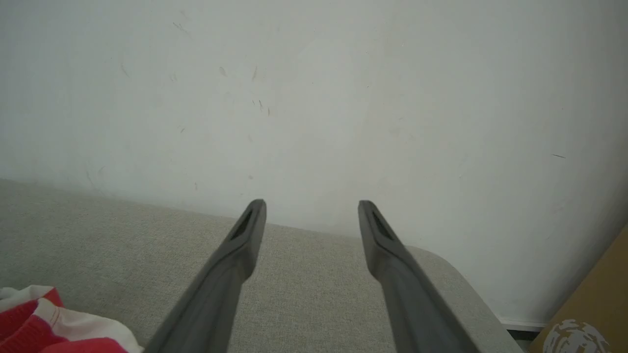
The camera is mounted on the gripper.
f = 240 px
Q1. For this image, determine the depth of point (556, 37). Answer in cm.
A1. 44.5 cm.

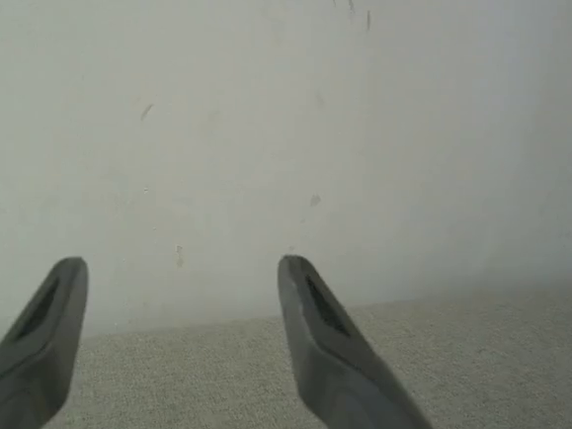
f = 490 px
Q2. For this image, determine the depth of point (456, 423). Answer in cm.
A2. 24.0 cm.

